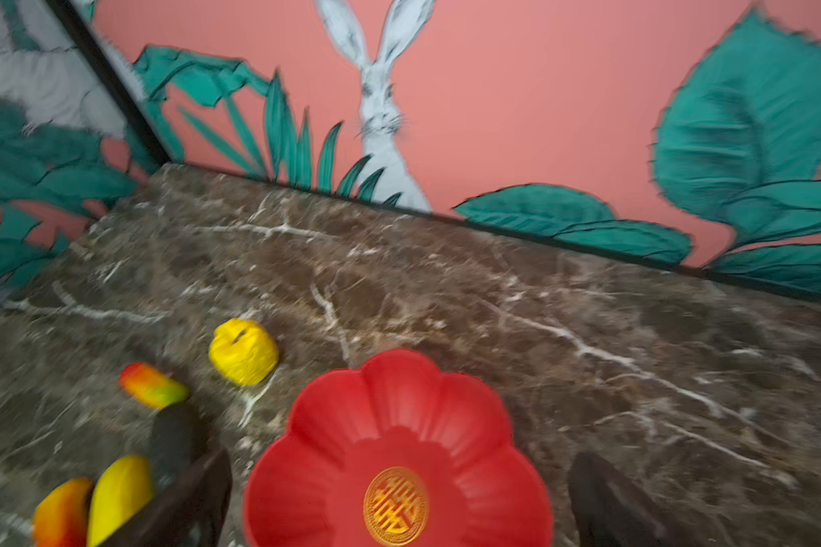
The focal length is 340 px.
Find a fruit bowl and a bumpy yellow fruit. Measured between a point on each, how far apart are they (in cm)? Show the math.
Fruit bowl: pixel (393, 483), depth ≈ 33.1 cm
Bumpy yellow fruit: pixel (245, 354), depth ≈ 36.8 cm
Difference in the image plane ≈ 19.3 cm
Depth difference = 36.8 − 33.1 = 3.7 cm
Total distance = √(difference in the image plane² + depth difference²) = √(19.3² + 3.7²) = 19.7 cm
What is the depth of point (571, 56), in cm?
34.9
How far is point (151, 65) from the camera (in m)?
0.579
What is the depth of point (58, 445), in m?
0.383
